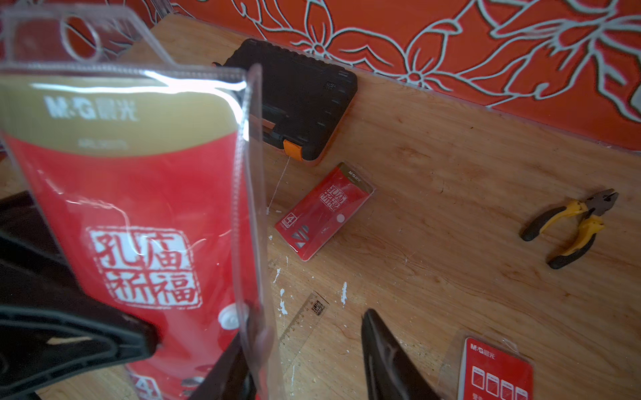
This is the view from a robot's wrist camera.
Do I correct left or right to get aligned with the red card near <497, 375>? right
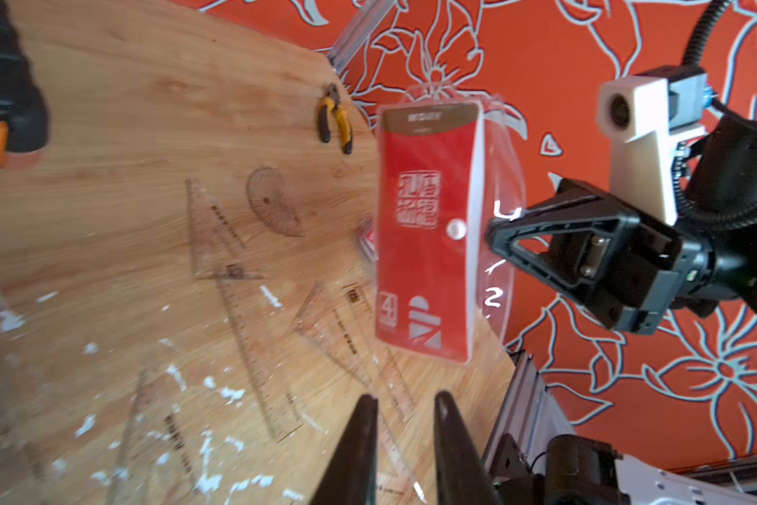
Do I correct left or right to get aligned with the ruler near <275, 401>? left
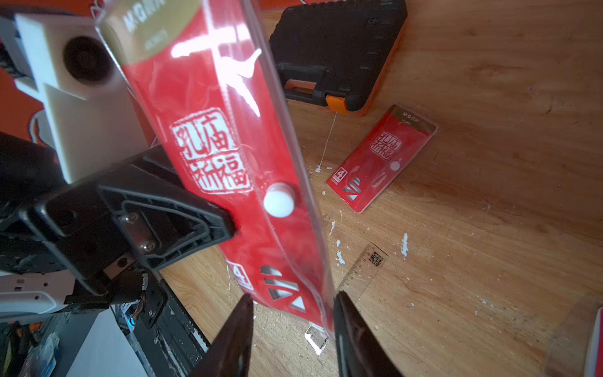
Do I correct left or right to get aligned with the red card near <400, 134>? right
